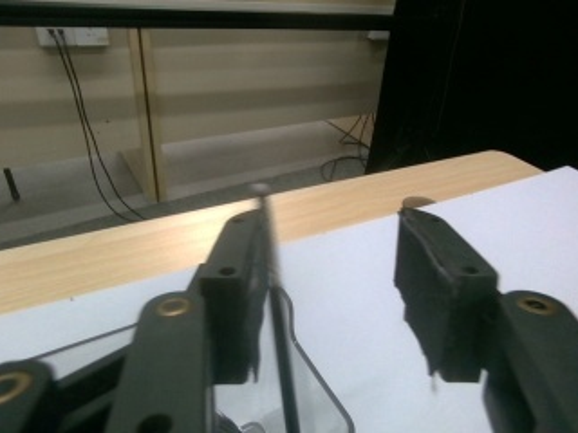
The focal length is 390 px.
- Please tell me whether the point at x=112, y=184 or the holder at pixel x=322, y=401 is farther from the camera.
- The point at x=112, y=184
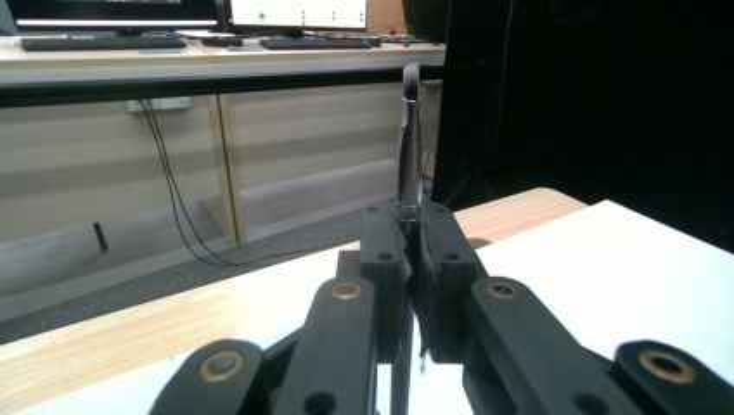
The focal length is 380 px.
- Please tell me whether the point at x=203, y=59 or the point at x=643, y=42 is farther from the camera.
- The point at x=203, y=59
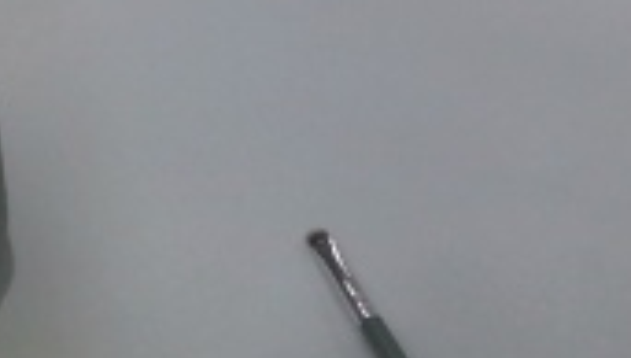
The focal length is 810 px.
- Please tell me whether the point at x=38, y=64 or the point at x=319, y=226 is farther from the camera.
- The point at x=38, y=64
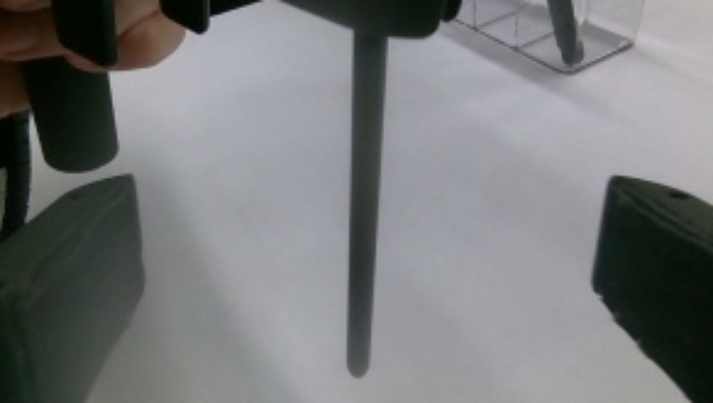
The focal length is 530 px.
- Please tell me whether the point at x=355, y=396 or the point at x=67, y=91 is farther from the camera.
- The point at x=355, y=396
